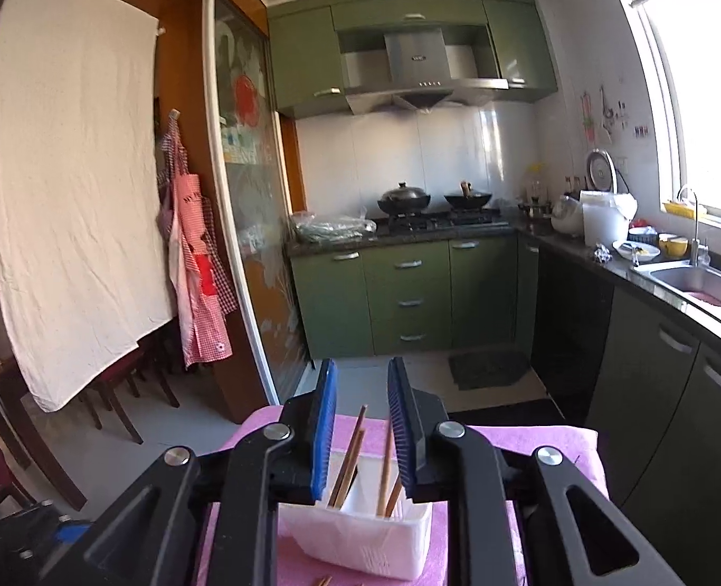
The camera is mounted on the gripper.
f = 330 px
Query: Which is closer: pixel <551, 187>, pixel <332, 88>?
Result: pixel <332, 88>
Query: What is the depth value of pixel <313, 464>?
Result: approximately 0.07 m
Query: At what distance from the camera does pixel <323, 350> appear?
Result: approximately 1.99 m
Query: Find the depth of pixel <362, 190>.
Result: approximately 2.14 m
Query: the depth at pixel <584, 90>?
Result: approximately 1.25 m
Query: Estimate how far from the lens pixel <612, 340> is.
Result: approximately 0.80 m
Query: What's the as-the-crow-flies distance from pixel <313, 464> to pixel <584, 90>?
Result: approximately 2.13 m
